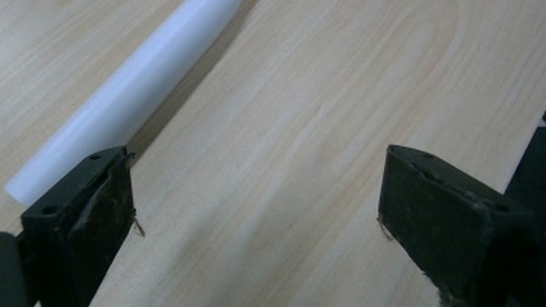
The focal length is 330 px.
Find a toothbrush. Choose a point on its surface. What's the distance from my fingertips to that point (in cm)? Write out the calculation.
Where the fingertips would meet: pixel (259, 161), depth ≈ 11.4 cm
Toothbrush: pixel (145, 80), depth ≈ 14.4 cm
Ahead = object depth − fingertip depth = 14.4 − 11.4 = 3.0 cm
Right of the fingertips ≈ -4.7 cm
Down from the fingertips ≈ -3.3 cm
Total distance = √(ahead² + right² + down²) = √(3.0² + (-4.7)² + (-3.3)²) = 6.5 cm
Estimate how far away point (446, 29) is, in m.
0.17
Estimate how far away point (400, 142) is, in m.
0.14
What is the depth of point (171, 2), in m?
0.19
